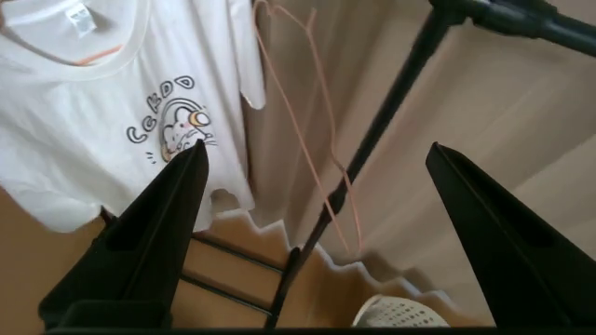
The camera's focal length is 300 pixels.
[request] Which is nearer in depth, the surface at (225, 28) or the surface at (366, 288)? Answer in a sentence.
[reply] In the comparison between the surface at (225, 28) and the surface at (366, 288), the closer to the camera is the surface at (225, 28).
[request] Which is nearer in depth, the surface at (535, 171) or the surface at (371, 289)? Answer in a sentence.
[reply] In the comparison between the surface at (535, 171) and the surface at (371, 289), the closer to the camera is the surface at (535, 171).
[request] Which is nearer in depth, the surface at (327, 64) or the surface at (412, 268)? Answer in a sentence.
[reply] In the comparison between the surface at (327, 64) and the surface at (412, 268), the closer to the camera is the surface at (327, 64).
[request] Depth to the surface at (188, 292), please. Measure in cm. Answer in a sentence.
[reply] The estimated depth of the surface at (188, 292) from the camera is 114.7 centimeters.
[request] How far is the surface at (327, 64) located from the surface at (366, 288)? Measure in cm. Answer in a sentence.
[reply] The direct distance between the surface at (327, 64) and the surface at (366, 288) works out to 101.2 centimeters.
